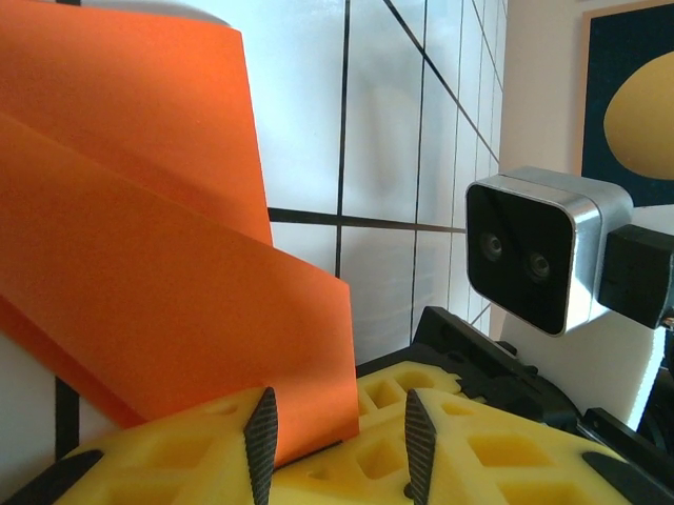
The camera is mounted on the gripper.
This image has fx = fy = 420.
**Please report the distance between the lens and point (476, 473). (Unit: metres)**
0.059 m from the camera.

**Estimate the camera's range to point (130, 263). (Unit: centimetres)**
7.4 cm.

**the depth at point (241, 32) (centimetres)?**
Estimated at 10.0 cm.

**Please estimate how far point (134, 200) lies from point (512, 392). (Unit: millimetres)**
116 mm

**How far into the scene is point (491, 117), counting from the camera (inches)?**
Its depth is about 19.6 in.

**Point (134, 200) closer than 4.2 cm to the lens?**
Nope.

